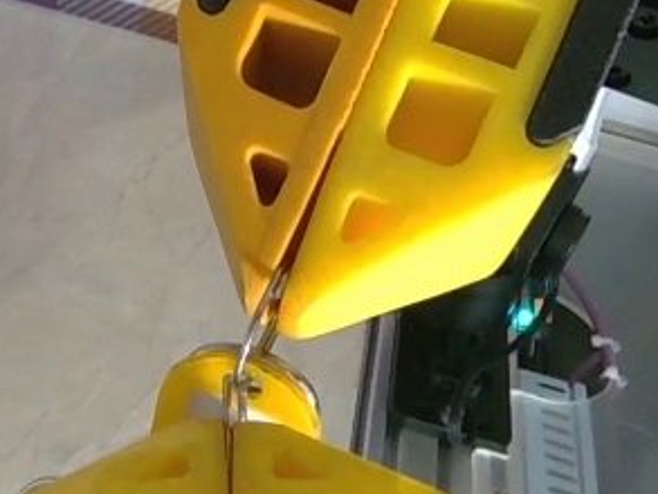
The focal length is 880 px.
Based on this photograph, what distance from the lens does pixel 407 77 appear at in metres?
0.10

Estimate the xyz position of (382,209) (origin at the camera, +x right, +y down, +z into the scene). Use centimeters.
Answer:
(0.6, -0.4, 10.4)

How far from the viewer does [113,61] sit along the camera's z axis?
0.72 meters

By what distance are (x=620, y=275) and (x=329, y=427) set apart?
283mm

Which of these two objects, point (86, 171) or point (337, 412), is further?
point (86, 171)

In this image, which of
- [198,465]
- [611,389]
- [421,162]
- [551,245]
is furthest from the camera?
[611,389]

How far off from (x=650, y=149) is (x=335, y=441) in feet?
1.55

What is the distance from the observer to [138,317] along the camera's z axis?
52.8 centimetres

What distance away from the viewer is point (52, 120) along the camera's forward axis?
0.65 meters

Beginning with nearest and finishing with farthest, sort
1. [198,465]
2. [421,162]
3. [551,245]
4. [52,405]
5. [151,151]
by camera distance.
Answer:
1. [198,465]
2. [421,162]
3. [52,405]
4. [551,245]
5. [151,151]

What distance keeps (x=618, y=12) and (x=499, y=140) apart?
0.02 meters

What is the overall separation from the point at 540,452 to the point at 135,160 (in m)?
0.33

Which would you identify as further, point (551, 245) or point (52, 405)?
point (551, 245)

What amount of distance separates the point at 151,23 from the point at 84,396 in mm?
478

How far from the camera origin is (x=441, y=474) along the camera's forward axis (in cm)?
50.5

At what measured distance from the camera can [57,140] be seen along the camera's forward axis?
0.63 m

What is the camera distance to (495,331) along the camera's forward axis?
56.3 centimetres

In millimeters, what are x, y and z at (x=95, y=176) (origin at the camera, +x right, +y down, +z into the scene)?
(-166, -50, 612)

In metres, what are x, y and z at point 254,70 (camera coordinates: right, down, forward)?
(-0.009, -0.022, 0.109)

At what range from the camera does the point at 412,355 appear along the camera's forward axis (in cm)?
54.8

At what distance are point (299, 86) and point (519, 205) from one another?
0.100 feet

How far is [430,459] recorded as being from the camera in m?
0.51
